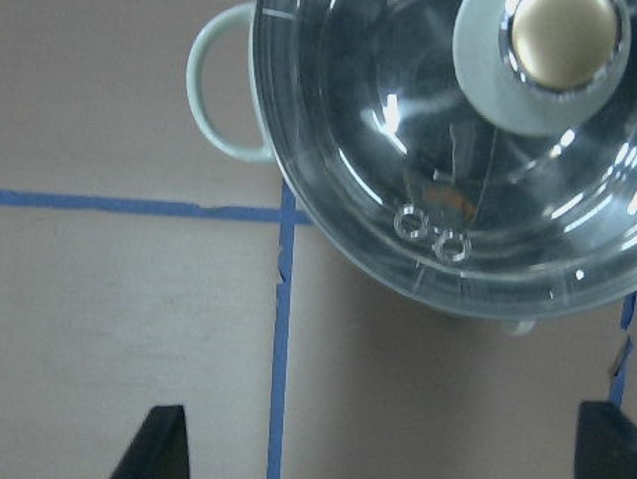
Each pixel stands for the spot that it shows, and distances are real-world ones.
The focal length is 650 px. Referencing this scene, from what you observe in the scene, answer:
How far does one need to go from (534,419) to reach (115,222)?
1.069 feet

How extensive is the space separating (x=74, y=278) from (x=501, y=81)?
12.96 inches

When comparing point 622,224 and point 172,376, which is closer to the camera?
point 622,224

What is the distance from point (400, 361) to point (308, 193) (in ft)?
0.65

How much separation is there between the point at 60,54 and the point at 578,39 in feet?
1.09

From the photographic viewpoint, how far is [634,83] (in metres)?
0.35

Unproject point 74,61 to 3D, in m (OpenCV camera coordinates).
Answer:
(-0.160, -0.116, 0.433)

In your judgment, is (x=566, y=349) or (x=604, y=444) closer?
(x=604, y=444)

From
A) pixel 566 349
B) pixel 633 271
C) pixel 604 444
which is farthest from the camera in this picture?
pixel 566 349

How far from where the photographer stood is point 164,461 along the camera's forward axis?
0.409 ft

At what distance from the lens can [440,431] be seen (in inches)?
18.21

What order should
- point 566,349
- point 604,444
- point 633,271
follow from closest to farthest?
point 604,444 → point 633,271 → point 566,349

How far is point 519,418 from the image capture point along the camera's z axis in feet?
1.50

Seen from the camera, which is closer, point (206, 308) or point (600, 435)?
point (600, 435)

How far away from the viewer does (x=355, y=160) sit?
1.264ft

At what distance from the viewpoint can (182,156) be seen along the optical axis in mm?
440

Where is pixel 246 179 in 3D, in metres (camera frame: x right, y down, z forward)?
(-0.049, -0.040, 0.441)

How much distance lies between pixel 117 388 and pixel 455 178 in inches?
11.07

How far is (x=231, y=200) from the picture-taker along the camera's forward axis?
1.454 feet

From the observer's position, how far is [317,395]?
0.46m

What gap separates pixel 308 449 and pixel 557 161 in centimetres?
26.3

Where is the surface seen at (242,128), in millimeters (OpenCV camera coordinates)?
(-50, -74, 435)

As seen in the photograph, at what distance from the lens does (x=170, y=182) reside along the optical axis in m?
0.44
